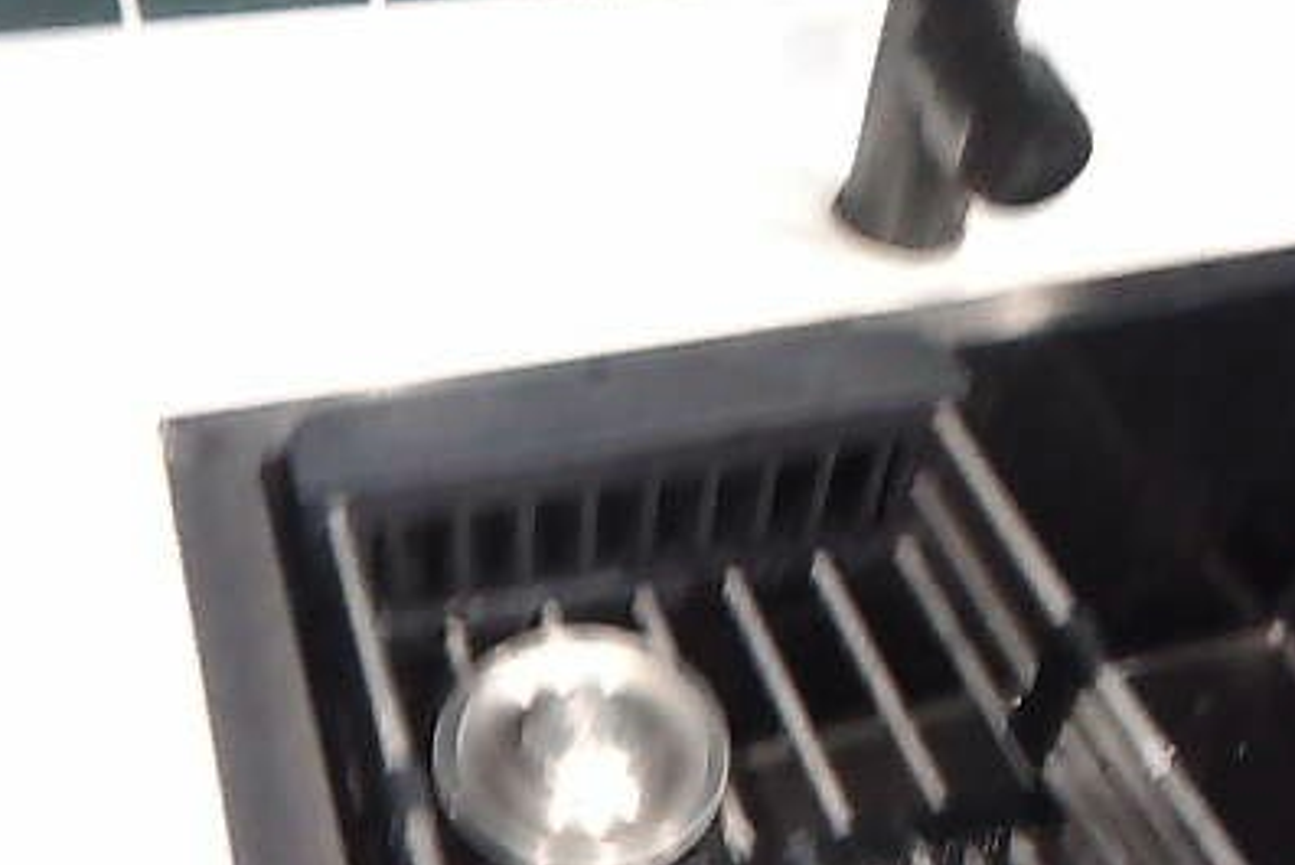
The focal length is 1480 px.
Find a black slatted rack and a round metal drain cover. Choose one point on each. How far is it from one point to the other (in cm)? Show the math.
Black slatted rack: at (846, 853), depth ≈ 43.1 cm
Round metal drain cover: at (575, 755), depth ≈ 42.9 cm
Gap in the image plane ≈ 8.4 cm
Depth gap = 43.1 - 42.9 = 0.2 cm
Distance = √(gap in the image plane² + depth gap²) = √(8.4² + 0.2²) = 8.4 cm
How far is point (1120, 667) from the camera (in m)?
0.669
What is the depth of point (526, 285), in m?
0.490
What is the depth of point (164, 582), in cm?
39.2
